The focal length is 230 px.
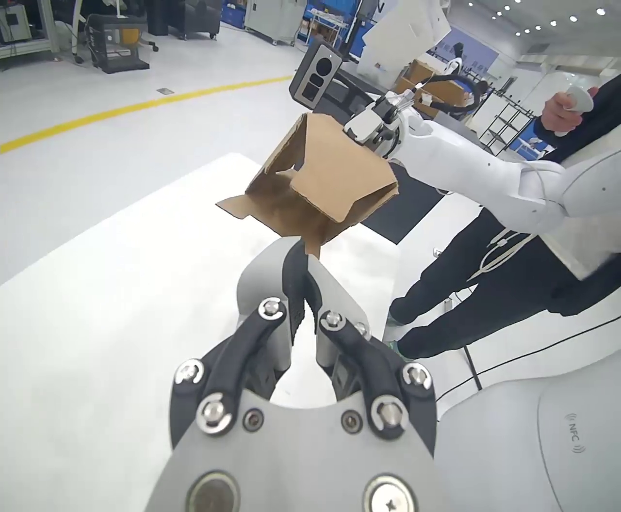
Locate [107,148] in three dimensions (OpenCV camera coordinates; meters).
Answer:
(-1.270, -0.717, 1.424)

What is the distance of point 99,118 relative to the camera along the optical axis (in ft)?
5.130

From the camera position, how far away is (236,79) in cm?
278.2

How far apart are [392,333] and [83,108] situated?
265.6 centimetres

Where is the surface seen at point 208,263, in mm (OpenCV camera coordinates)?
(-188, 8, 458)

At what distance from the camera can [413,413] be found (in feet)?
0.205

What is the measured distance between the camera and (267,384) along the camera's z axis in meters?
0.086

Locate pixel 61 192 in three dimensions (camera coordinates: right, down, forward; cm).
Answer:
(-128.4, -35.6, 114.4)

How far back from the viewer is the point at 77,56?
180.8cm

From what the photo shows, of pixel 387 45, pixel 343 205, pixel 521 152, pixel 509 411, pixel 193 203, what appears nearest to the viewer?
pixel 343 205

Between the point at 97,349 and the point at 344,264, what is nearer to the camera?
the point at 97,349

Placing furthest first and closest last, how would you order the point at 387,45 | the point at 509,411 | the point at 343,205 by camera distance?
the point at 387,45 > the point at 509,411 > the point at 343,205

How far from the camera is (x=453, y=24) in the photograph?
4846 millimetres

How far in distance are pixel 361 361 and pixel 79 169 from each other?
1.858 m

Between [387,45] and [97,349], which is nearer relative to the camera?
[97,349]

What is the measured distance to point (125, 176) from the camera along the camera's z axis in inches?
53.15

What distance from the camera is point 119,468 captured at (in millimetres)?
251

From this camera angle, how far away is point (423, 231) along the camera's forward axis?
2168 mm

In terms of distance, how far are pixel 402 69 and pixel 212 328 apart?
1193mm

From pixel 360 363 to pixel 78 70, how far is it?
3.202 m

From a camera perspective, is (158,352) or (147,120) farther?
(147,120)

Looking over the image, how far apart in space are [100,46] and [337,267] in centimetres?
291.5

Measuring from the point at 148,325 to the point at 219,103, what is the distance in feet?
8.571
